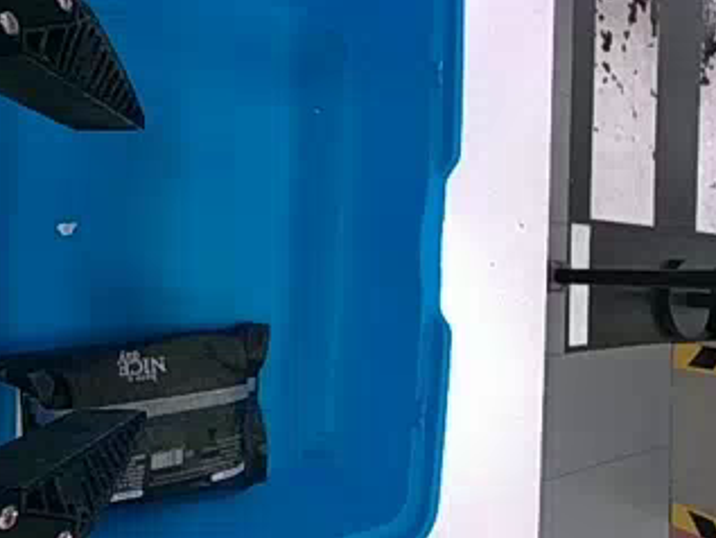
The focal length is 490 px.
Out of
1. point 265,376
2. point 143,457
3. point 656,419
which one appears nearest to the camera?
point 143,457

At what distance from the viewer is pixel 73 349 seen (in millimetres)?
216

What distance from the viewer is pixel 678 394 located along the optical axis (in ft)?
6.70

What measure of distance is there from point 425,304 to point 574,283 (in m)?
1.48

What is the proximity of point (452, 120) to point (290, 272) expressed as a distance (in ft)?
0.41

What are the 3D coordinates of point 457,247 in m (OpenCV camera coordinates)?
(0.072, -0.016, 0.367)

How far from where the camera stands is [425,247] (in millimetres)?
266

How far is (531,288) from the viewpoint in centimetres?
41.4

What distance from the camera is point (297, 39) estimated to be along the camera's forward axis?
0.952 feet

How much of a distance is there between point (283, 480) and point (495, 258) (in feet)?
0.75

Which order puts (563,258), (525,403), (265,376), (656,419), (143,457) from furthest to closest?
1. (656,419)
2. (563,258)
3. (525,403)
4. (265,376)
5. (143,457)

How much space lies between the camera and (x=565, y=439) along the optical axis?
168.6 cm

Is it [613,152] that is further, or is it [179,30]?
[613,152]

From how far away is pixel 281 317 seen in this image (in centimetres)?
28.8

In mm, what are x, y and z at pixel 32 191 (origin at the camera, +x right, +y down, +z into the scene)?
(-148, -35, 211)

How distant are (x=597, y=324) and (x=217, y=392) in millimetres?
1793

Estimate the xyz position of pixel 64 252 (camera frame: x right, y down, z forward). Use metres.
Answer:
(-0.137, -0.008, 0.219)

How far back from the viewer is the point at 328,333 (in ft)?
1.00

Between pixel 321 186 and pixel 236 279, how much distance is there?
79 mm

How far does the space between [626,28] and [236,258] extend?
6.860ft

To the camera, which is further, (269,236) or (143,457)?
(269,236)

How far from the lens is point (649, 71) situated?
193.9 centimetres

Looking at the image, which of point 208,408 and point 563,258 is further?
point 563,258
